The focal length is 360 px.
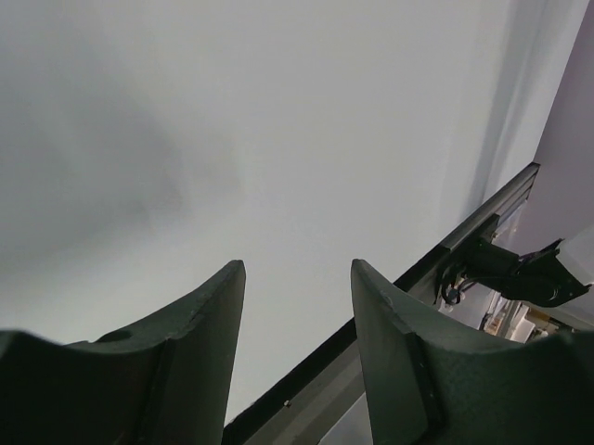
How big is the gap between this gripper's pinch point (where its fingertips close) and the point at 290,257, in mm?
89

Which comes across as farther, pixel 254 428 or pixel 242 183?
pixel 254 428

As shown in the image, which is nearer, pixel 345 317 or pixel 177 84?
pixel 177 84

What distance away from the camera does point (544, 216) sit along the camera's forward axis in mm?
743

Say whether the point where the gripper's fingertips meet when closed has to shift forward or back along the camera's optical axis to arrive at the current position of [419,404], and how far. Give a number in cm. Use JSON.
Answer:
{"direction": "back", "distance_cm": 8.2}

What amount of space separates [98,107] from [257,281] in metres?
0.13

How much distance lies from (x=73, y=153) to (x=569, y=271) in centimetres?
53.1

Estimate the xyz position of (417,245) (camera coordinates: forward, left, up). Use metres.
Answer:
(0.401, -0.133, -0.028)

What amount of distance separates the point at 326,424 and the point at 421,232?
0.776 feet

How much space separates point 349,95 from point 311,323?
0.581ft

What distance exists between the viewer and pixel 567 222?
71.6 centimetres

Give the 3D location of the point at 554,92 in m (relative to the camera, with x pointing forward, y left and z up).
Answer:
(0.594, -0.426, 0.210)

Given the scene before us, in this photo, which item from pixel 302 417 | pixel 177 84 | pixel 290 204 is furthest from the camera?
pixel 302 417

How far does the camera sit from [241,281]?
144mm

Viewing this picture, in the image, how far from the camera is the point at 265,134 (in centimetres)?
18.5

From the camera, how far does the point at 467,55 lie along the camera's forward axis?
0.31 meters

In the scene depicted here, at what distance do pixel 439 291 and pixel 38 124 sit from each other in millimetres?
502

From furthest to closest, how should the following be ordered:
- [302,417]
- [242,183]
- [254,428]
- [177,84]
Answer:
[302,417]
[254,428]
[242,183]
[177,84]

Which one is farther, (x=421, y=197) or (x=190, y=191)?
(x=421, y=197)

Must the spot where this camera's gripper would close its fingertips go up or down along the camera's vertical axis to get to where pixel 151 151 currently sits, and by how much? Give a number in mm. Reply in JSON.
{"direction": "up", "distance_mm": 45}

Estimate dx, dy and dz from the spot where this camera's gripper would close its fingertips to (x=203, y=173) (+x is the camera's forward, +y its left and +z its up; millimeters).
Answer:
(16, 41, 39)

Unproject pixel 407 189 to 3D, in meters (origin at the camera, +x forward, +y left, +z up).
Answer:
(0.329, -0.101, 0.027)

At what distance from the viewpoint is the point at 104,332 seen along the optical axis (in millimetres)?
156

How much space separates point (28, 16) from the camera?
0.10 m

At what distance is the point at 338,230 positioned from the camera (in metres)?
0.27

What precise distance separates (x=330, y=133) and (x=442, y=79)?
139 millimetres

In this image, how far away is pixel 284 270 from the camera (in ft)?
0.78
